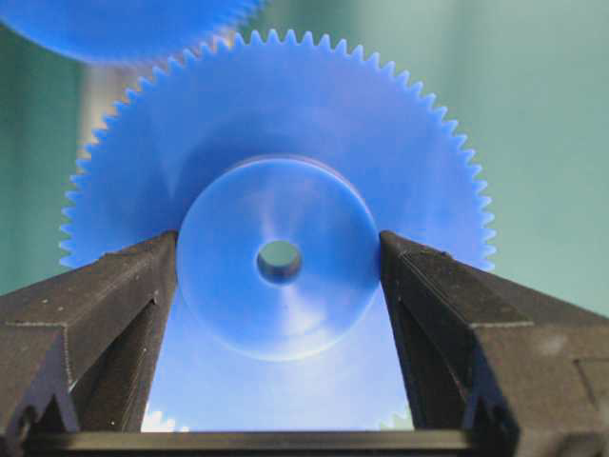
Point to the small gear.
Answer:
(277, 124)

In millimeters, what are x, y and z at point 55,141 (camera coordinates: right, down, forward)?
(-121, -42, 307)

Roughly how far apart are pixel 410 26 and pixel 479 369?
9.72 inches

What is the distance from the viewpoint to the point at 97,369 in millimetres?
130

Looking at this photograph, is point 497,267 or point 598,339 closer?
point 598,339

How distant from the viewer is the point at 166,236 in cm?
15.9

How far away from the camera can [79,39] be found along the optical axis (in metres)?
0.265

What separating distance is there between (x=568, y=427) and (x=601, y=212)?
26.7 cm

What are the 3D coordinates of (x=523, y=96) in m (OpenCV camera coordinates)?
(0.118, -0.066, 0.310)

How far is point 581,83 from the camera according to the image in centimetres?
31.1

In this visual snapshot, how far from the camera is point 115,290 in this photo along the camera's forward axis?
0.120 m

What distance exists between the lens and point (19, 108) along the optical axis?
306 millimetres

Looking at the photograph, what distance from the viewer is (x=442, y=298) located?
0.384 feet

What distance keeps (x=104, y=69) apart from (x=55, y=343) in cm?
24.1

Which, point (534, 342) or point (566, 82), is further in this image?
point (566, 82)

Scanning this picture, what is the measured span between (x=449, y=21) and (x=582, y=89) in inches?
3.06

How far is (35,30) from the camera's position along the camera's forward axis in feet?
0.870
